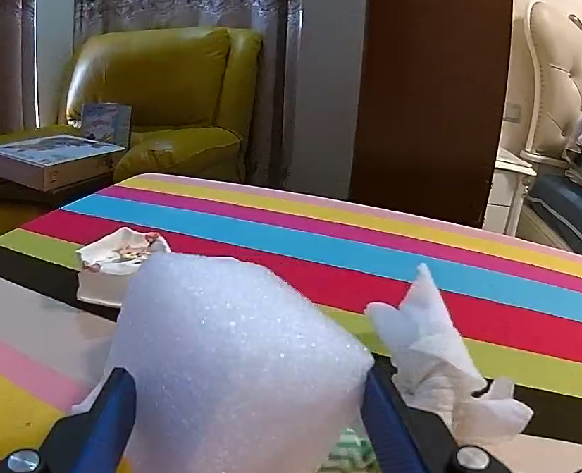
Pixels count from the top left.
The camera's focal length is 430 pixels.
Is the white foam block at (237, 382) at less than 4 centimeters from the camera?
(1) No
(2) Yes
1
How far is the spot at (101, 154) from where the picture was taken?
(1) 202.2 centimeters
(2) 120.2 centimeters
2
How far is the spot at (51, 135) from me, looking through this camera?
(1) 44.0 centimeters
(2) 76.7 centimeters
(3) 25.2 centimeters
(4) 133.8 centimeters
4
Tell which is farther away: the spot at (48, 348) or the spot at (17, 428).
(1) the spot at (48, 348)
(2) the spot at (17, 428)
1
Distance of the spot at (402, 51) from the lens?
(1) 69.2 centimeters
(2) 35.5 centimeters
1
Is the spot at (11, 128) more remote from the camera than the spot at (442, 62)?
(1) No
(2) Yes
2
